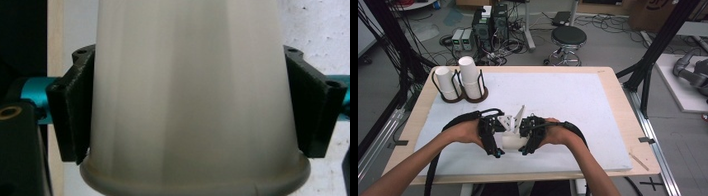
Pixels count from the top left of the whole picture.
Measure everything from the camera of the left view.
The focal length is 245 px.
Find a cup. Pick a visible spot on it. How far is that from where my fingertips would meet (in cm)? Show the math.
Where the fingertips would meet: at (183, 86), depth ≈ 11.2 cm
Cup: at (188, 67), depth ≈ 6.7 cm
Ahead = object depth - fingertip depth = 6.7 - 11.2 = -4.5 cm
Right of the fingertips ≈ -0.2 cm
Down from the fingertips ≈ -0.8 cm
Straight-line distance = sqrt(ahead^2 + right^2 + down^2) = sqrt((-4.5)^2 + (-0.2)^2 + (-0.8)^2) = 4.6 cm
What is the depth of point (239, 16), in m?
0.073
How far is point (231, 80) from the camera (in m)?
0.068
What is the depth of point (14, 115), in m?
0.068
